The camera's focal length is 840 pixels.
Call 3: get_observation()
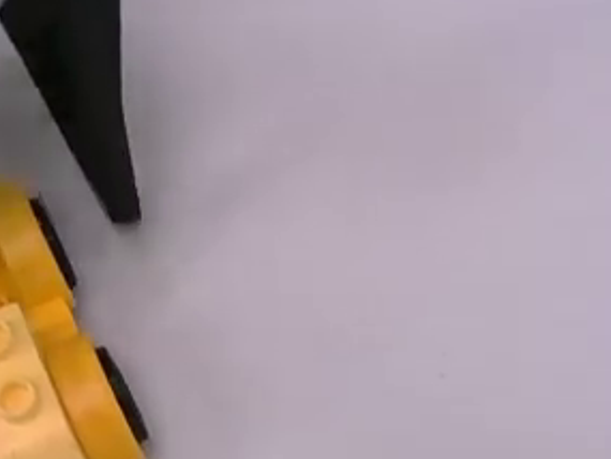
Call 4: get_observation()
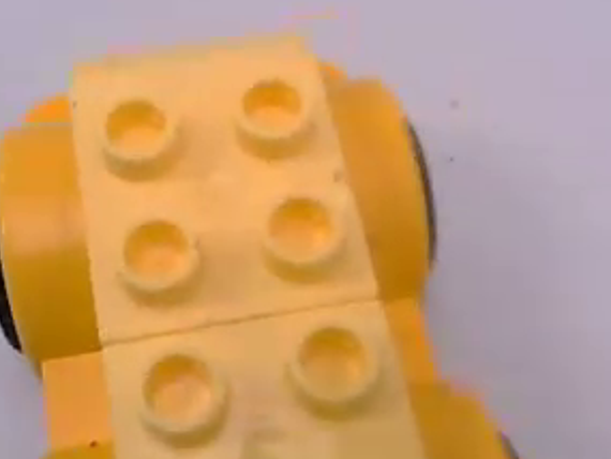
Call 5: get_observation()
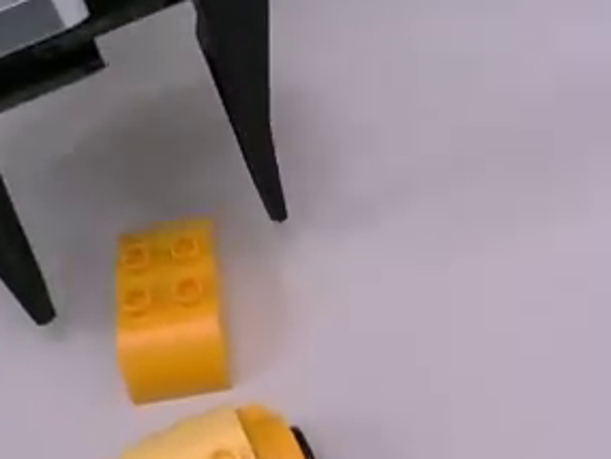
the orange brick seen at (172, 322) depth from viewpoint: 9.8 in.
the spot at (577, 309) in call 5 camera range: 10.4 in.
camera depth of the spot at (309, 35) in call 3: 11.1 in.
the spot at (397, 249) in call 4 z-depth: 4.2 in.
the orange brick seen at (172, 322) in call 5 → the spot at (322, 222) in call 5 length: 2.8 in.
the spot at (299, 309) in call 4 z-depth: 3.6 in.
